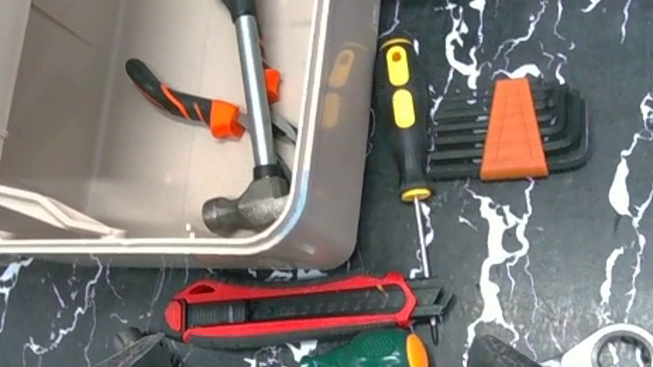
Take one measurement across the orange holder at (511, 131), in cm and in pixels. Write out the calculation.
Physical span ≈ 5.0 cm
Opposite edges: (514, 78), (514, 178)
Span in pixels = 178 - 78 = 100 px
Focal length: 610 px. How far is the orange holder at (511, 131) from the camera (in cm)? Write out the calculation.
Depth = focal length * physical span / span in pixels = 610 * 5.0 / 100 = 30.5 cm
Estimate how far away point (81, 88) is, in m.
0.386
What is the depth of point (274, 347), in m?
0.333
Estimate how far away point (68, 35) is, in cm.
37.5
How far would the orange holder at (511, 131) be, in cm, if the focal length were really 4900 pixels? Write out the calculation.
Depth = focal length * physical span / span in pixels = 4900 * 5.0 / 100 = 245.0 cm
